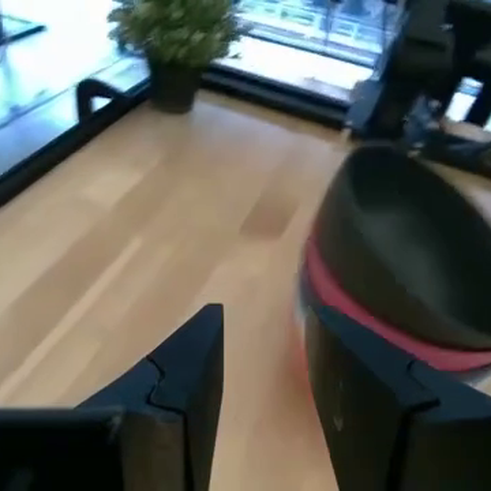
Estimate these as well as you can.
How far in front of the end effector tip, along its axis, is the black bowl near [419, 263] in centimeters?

Approx. 21.7 cm

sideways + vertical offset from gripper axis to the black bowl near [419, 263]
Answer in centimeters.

13.8 cm right, 7.0 cm down

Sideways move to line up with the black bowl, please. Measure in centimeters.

13.8 cm right

